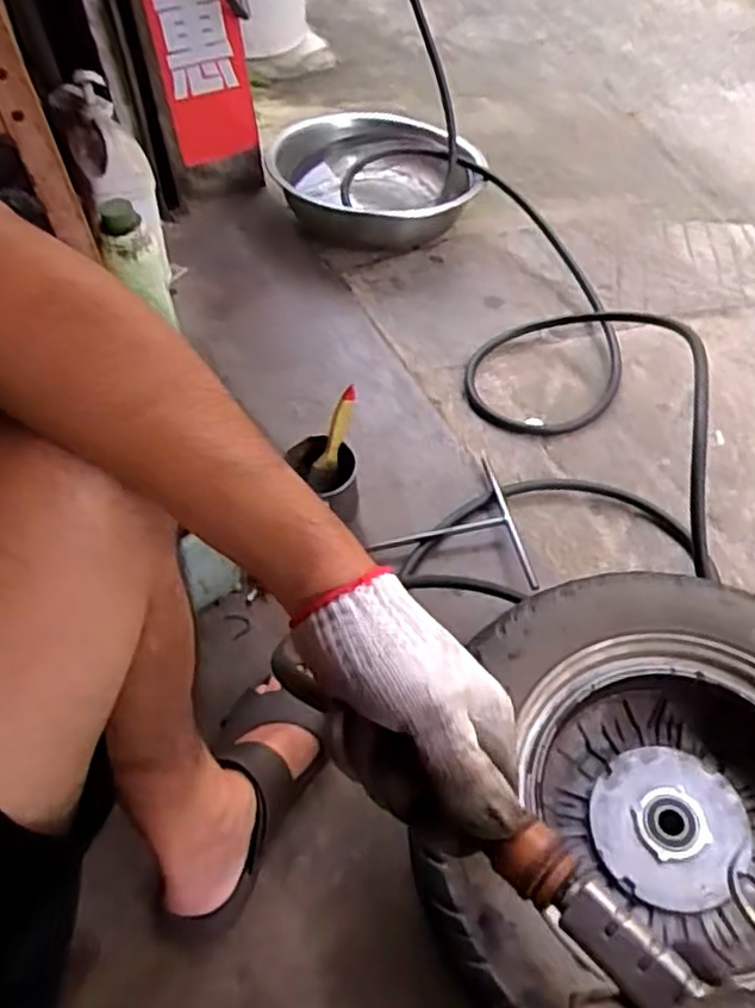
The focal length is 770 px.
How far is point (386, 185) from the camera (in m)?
1.198
